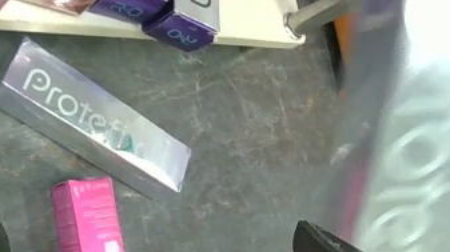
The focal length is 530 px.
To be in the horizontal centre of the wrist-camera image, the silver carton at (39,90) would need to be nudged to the right.
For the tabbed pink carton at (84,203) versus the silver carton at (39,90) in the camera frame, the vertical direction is down.
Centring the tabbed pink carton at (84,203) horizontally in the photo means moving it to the right.
